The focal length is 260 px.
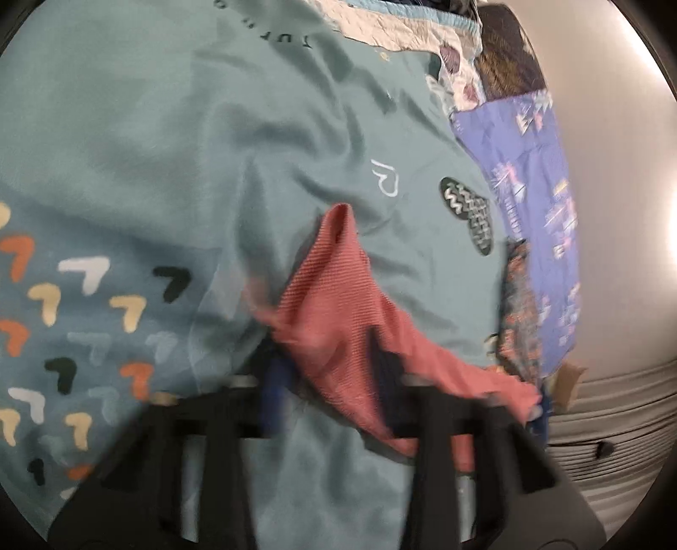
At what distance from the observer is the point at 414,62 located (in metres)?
0.420

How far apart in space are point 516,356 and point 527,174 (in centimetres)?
79.7

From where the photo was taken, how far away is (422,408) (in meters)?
0.064

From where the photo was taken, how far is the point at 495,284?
318 millimetres

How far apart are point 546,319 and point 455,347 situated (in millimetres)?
1010

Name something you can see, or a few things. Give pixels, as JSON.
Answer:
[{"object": "pink sleeve", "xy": [334, 321]}]

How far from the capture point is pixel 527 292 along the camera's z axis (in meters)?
0.359

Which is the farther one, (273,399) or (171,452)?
(273,399)

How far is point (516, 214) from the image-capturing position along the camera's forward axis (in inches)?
26.78

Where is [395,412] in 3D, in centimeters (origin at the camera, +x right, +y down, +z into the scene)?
(2.0, 4.2, 6.6)

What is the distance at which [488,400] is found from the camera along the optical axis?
0.064m

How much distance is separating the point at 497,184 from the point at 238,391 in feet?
2.684

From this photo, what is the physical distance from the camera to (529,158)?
69.7 centimetres

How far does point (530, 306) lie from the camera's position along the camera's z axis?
1.171ft

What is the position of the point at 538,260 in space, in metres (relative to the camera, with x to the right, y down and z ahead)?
(0.806, -0.031, 0.750)

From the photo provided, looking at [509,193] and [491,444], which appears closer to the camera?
[491,444]

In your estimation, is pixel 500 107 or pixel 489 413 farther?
pixel 500 107
